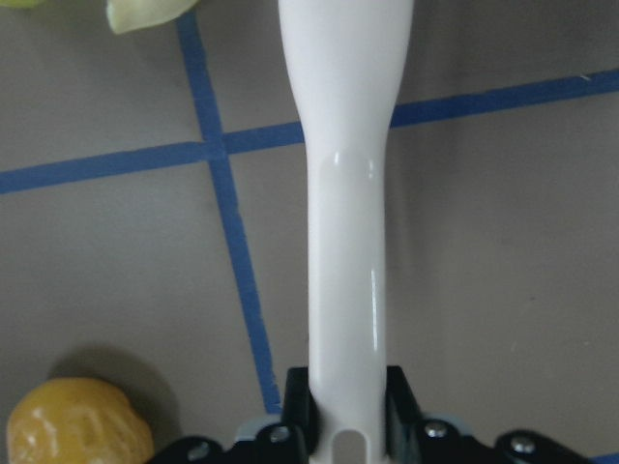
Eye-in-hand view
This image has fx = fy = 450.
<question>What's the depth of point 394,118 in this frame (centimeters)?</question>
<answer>about 20.8 cm</answer>
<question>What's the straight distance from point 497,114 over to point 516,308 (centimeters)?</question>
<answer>about 10.7 cm</answer>
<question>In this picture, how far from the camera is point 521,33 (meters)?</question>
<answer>about 0.200 m</answer>
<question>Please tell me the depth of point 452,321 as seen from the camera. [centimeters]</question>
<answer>about 24.7 cm</answer>
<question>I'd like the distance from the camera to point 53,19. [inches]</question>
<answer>about 7.3 in</answer>
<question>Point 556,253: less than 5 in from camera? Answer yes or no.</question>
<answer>no</answer>
